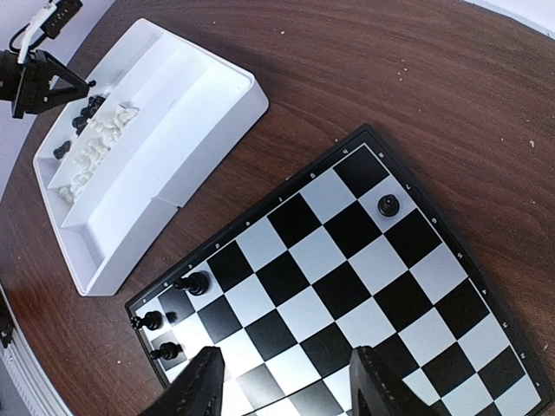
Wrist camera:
Tool frame: the white tray @ (197,101)'s up/down offset from the tool axis?
A: up by 7.1 cm B: down by 7.1 cm
Answer: A: up by 7.1 cm
Would you need to slide right to line up with the white tray @ (197,101)?
A: Yes B: No
Answer: B: No
Is the black-and-grey chessboard @ (318,276) rightward of where the gripper currently is?
A: Yes B: No
Answer: A: Yes
How much reach is still needed along the approach axis to get level with the tiny black plastic chessman @ (197,283)?
A: 7.3 cm B: 11.8 cm
Answer: B: 11.8 cm
